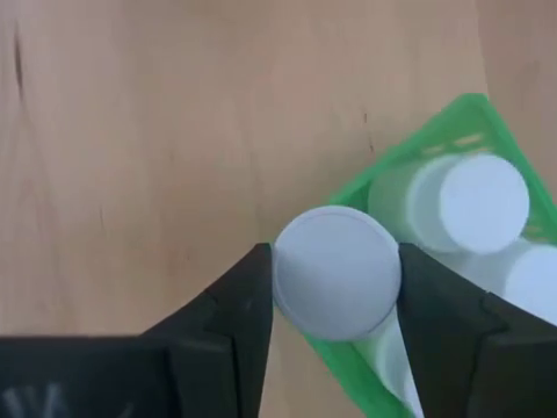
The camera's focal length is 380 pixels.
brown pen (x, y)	Brown pen not visible.
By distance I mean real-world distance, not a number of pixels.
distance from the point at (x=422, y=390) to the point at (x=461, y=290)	1.0 inches.
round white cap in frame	Yes.
